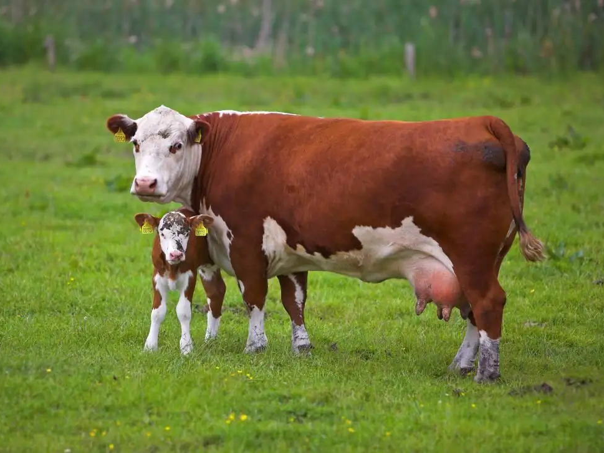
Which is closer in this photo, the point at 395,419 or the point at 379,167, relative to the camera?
the point at 395,419

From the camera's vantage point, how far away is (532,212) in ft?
88.5

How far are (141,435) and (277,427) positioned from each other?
35.6 inches

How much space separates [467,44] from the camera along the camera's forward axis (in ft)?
160

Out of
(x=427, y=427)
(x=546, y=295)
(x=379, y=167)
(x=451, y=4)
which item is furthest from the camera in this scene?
(x=451, y=4)

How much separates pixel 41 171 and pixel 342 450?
20.9 metres

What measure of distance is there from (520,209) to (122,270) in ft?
28.4

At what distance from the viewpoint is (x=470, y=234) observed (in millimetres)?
15214

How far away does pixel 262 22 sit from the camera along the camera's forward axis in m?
54.8

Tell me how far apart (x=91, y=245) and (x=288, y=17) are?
98.2ft

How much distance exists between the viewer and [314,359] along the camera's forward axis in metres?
16.9

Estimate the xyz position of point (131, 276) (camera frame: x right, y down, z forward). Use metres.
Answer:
(-1.86, 0.55, 22.59)

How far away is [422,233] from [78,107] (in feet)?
92.3

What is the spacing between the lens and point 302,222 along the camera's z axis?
54.6ft

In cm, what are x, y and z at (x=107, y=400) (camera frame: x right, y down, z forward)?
(-130, 117, 1386)

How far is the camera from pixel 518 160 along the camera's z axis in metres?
15.9

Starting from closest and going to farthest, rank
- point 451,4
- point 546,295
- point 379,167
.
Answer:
point 379,167
point 546,295
point 451,4

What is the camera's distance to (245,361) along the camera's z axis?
54.1 feet

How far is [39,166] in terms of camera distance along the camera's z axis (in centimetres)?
3365

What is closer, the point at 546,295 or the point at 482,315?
the point at 482,315

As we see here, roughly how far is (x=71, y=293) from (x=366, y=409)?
745 cm

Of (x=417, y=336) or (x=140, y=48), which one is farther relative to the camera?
(x=140, y=48)

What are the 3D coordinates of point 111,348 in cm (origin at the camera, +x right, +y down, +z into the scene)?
(-156, 100, 1693)
